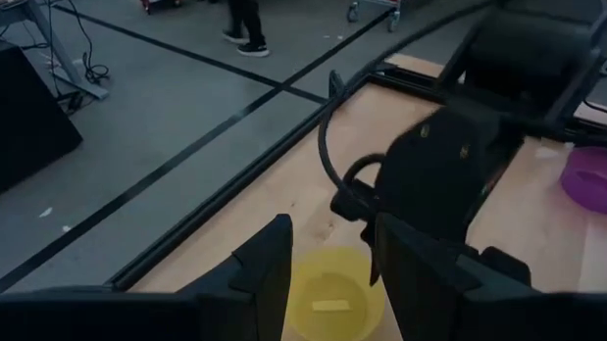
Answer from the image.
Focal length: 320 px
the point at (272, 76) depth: 231.9 centimetres
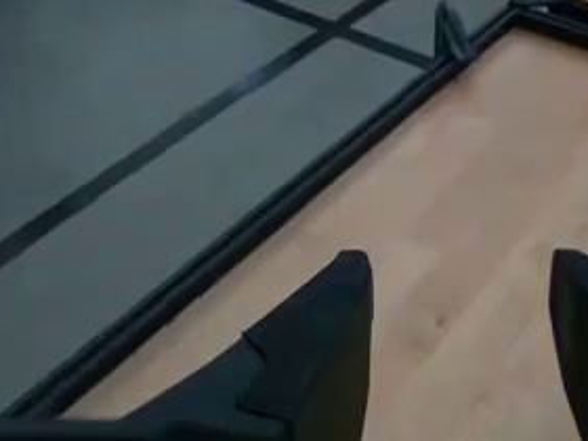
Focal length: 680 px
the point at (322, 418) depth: 7.0 centimetres
